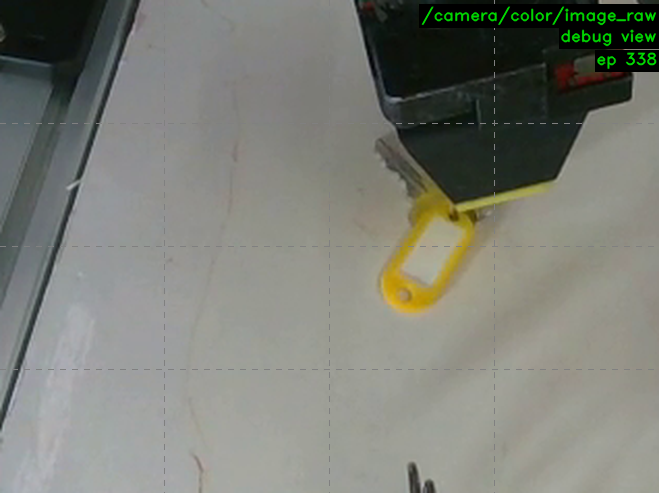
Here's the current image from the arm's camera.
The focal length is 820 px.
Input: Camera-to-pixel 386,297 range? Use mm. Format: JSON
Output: {"result_mm": 298}
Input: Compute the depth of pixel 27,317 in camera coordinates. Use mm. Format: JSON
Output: {"result_mm": 290}
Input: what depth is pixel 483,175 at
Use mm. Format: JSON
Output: {"result_mm": 258}
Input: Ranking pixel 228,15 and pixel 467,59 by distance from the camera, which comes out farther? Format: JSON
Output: {"result": "pixel 228,15"}
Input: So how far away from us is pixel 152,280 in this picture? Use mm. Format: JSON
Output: {"result_mm": 299}
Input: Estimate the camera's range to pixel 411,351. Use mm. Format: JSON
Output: {"result_mm": 290}
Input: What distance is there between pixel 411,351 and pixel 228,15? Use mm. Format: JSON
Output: {"result_mm": 169}
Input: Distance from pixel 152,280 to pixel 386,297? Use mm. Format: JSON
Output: {"result_mm": 84}
